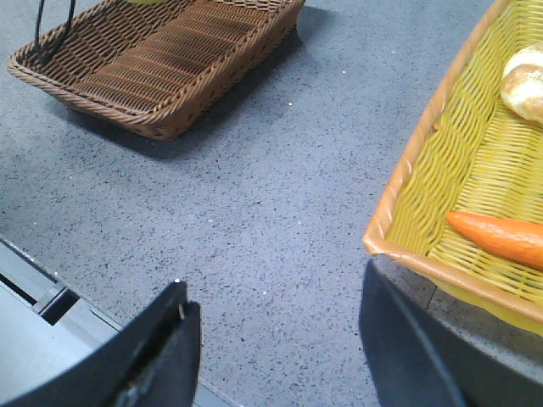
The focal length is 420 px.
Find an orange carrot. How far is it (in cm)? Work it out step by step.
Position in the image: (512, 239)
Edge pixels: (492, 253), (499, 218)
Size in pixels = √((499 - 492)² + (253 - 218)²) = 36 px
True size ≈ 2.5 cm
Depth = focal length × true size / size in pixels = 420 × 2.5 / 36 = 29.2 cm
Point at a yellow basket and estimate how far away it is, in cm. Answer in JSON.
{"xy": [472, 158], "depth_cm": 37.8}
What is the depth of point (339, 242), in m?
0.35
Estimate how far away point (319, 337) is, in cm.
29.8
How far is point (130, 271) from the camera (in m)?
0.35
